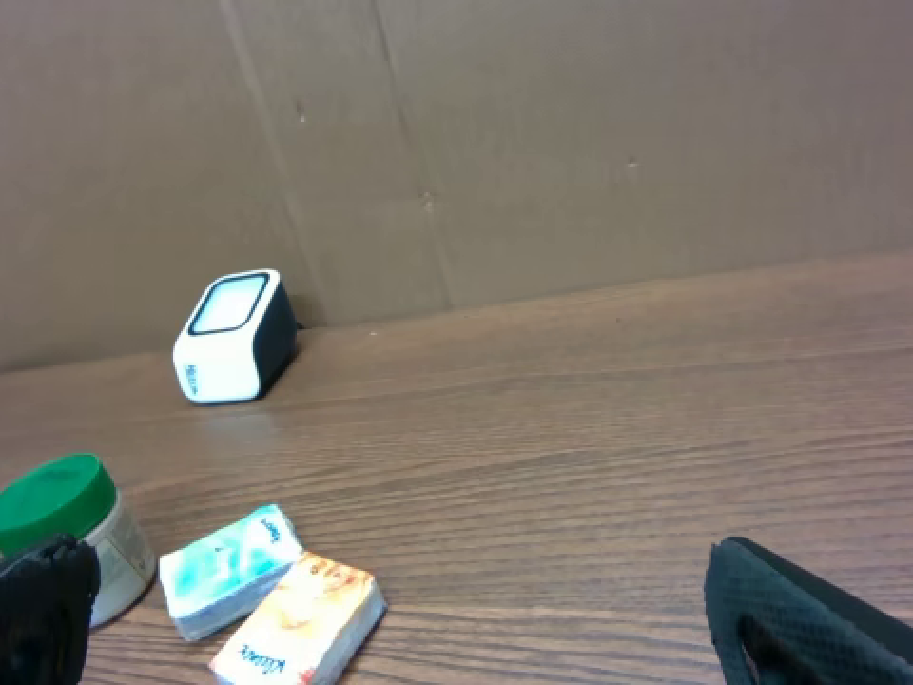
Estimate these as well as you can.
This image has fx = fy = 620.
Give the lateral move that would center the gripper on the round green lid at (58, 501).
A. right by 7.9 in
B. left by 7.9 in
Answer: B
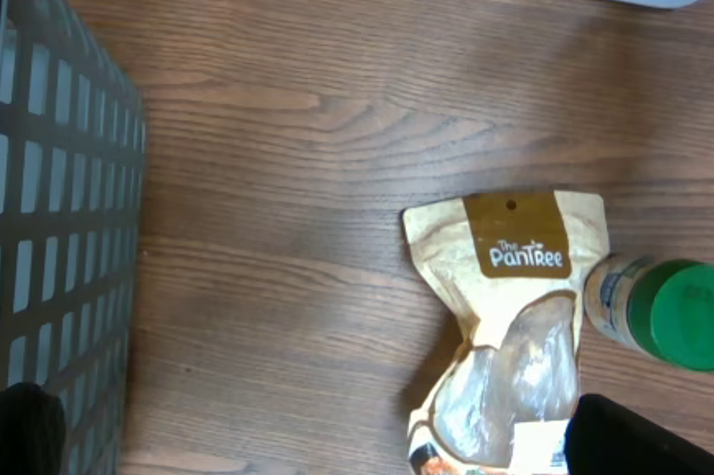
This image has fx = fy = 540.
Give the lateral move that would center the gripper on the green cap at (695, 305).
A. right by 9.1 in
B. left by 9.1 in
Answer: A
